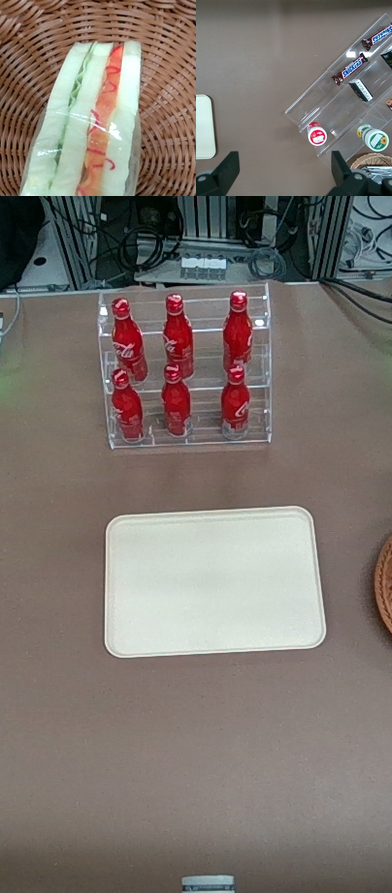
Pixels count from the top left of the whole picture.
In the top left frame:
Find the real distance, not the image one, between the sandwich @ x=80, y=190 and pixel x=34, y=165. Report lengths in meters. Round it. 0.03 m
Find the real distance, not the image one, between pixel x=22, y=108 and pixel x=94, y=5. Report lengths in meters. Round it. 0.09 m
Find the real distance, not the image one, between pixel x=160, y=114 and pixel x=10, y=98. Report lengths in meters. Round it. 0.11 m
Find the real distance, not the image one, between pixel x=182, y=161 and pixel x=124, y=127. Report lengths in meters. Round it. 0.09 m
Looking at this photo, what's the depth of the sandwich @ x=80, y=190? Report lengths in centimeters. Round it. 14 cm
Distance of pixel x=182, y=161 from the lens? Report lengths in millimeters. 224 mm
